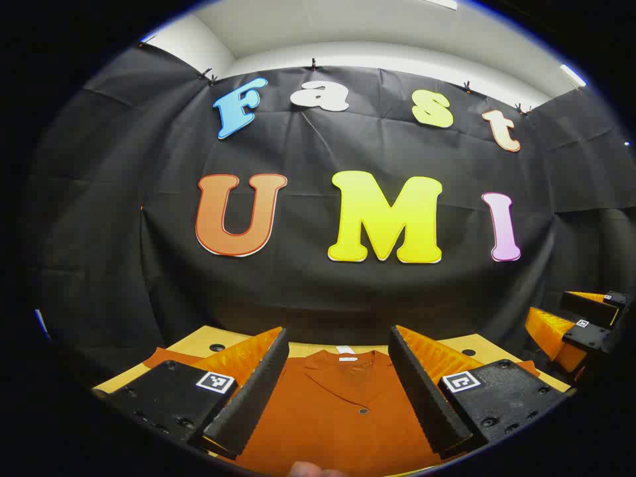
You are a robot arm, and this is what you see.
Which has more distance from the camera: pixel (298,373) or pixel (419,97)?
pixel (419,97)
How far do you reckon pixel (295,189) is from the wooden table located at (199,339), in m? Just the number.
0.664
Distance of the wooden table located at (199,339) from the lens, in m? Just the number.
0.578
